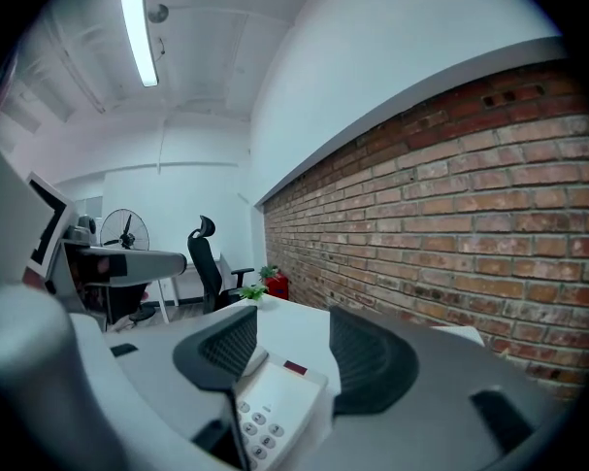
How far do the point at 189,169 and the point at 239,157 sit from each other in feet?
2.58

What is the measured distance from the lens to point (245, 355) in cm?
7.7

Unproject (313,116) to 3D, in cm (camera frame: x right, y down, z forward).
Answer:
(10.4, -63.3, 64.8)

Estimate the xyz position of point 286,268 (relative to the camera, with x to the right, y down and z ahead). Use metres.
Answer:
(-0.079, 0.339, 1.477)

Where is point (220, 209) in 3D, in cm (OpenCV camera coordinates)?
(-108.8, -38.8, 201.0)

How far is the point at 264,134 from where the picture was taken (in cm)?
143.6

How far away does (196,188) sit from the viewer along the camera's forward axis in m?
1.85

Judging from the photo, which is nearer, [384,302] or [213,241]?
[384,302]

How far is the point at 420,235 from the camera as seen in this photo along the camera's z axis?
1.335ft

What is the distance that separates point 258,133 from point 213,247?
5.522 feet

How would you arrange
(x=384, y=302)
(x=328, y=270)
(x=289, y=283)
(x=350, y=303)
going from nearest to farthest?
(x=384, y=302) < (x=350, y=303) < (x=328, y=270) < (x=289, y=283)

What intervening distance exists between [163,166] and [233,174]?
1.09 meters

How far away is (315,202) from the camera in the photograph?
95.0 centimetres

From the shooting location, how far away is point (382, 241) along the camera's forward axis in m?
0.55

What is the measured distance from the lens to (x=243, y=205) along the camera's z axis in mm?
2157

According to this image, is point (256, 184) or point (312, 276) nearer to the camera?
point (312, 276)

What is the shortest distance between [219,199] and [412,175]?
222.8 cm

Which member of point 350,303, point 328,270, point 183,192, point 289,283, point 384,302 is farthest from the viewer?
point 183,192

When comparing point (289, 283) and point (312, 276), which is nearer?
point (312, 276)

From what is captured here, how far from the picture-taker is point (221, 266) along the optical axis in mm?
1996

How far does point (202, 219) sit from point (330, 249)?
97.4 cm

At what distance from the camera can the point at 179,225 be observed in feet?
5.72

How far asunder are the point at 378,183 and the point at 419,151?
0.654 ft
